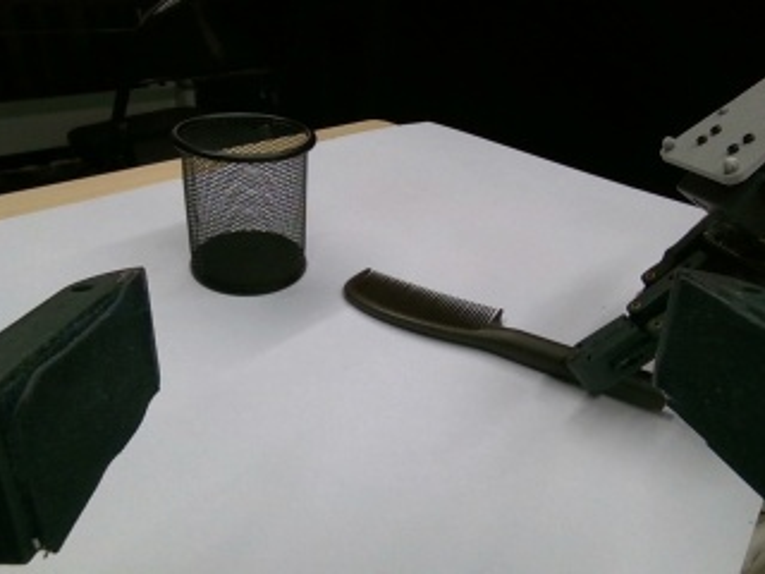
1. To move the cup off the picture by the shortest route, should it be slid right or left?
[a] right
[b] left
[b] left
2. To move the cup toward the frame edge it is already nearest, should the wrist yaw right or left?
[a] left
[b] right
[b] right
